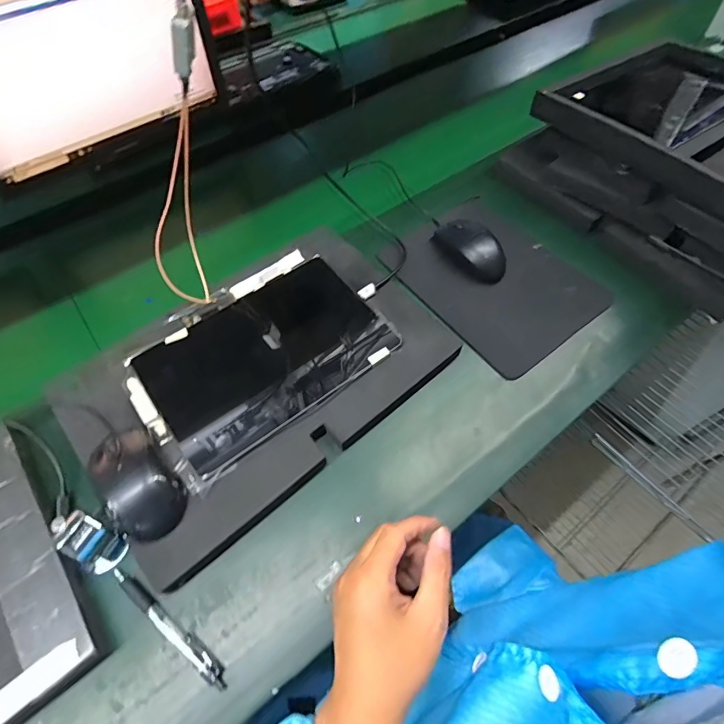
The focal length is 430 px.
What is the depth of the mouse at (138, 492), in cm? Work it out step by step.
Opposite edges: (108, 435), (166, 536)
Actual size parallel to the image plane ≈ 10.8 cm
Apparent size = √((166 - 108)² + (536 - 435)²) = 116 px
Distance = focal length × actual size / apparent size = 430 × 10.8 / 116 = 40.0 cm
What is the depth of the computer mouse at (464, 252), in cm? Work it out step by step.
Opposite edges: (440, 224), (498, 282)
Actual size parallel to the image plane ≈ 11.5 cm
Apparent size = √((498 - 440)² + (282 - 224)²) = 82 px
Distance = focal length × actual size / apparent size = 430 × 11.5 / 82 = 60.3 cm
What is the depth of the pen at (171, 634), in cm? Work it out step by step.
Opposite edges: (116, 567), (226, 686)
Actual size parallel to the image plane ≈ 14.2 cm
Apparent size = √((226 - 116)² + (686 - 567)²) = 162 px
Distance = focal length × actual size / apparent size = 430 × 14.2 / 162 = 37.7 cm
